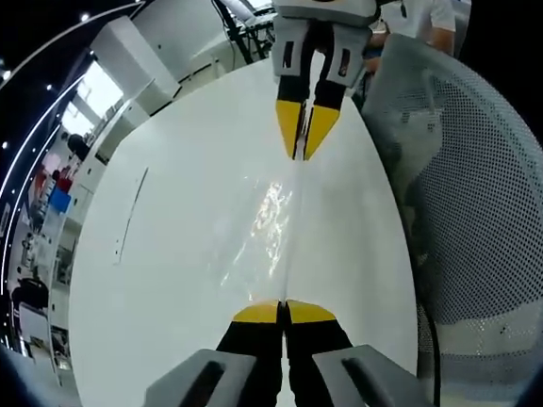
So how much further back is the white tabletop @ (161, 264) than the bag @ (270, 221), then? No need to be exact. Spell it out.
Forty-three millimetres.
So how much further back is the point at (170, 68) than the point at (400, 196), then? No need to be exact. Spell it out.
Three thousand two hundred nineteen millimetres.
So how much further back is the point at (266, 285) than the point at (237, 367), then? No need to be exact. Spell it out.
One hundred eighty-three millimetres.
